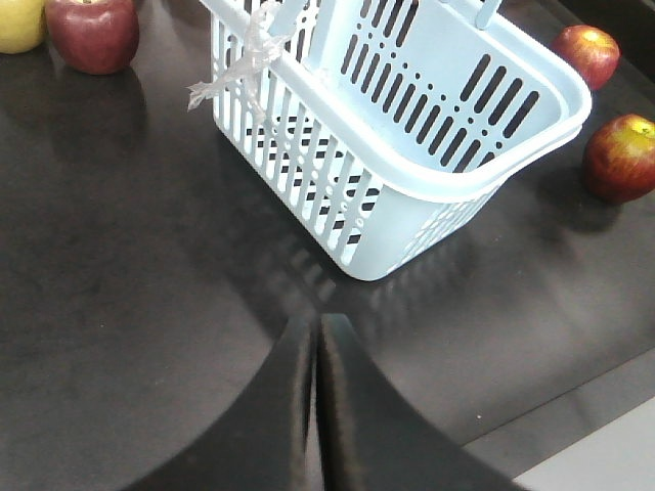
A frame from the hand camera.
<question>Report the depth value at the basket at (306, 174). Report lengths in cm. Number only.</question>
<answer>35.4</answer>
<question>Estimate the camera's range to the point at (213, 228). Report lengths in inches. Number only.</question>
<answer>15.7</answer>
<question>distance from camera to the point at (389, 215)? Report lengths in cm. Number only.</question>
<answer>31.4</answer>
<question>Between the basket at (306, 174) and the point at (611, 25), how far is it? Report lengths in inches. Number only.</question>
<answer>24.7</answer>
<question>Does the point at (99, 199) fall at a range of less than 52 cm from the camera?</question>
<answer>Yep.</answer>
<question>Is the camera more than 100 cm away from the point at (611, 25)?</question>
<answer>Nope.</answer>
